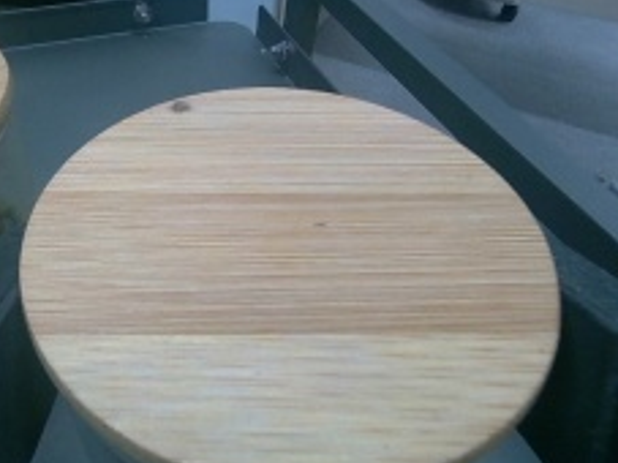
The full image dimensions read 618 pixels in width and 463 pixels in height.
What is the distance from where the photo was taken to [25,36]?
0.859 feet

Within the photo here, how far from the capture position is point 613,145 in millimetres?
1630

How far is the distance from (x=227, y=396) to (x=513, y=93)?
6.071ft

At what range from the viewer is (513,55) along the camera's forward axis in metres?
1.909

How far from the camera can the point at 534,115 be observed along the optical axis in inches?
66.56

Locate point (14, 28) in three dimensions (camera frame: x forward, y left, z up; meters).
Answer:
(0.258, 0.138, 0.096)

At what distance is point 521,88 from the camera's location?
1.781 meters

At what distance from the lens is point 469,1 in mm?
2166

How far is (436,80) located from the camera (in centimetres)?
18.4

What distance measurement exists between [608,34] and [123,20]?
2.122 metres

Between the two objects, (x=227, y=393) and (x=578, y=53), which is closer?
(x=227, y=393)

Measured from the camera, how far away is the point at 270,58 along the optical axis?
272 mm

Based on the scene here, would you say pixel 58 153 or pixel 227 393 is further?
pixel 58 153

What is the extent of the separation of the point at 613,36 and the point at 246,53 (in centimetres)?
209.5

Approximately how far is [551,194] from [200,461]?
136mm

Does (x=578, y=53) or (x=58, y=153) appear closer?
(x=58, y=153)

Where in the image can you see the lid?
(289, 281)

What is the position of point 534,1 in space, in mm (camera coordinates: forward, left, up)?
(1334, -475, 494)
